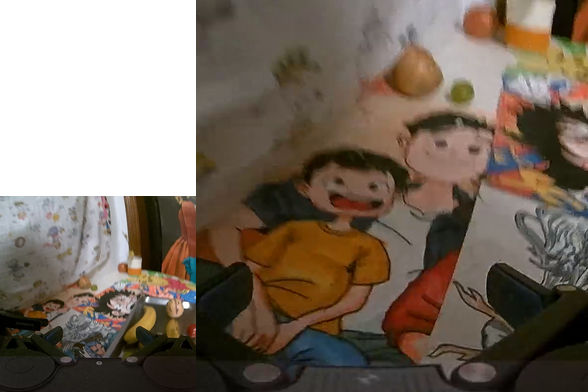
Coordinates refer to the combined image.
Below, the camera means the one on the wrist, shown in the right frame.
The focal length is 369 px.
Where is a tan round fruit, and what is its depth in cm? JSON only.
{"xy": [413, 72], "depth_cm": 35.2}
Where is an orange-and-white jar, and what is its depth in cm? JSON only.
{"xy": [530, 25], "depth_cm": 50.8}
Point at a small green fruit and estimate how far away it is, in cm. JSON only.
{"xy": [463, 91], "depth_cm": 36.0}
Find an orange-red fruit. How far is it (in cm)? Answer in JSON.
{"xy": [480, 21], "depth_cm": 56.4}
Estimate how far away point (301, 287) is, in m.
0.18
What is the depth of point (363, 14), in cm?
25.7
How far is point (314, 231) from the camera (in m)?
0.21
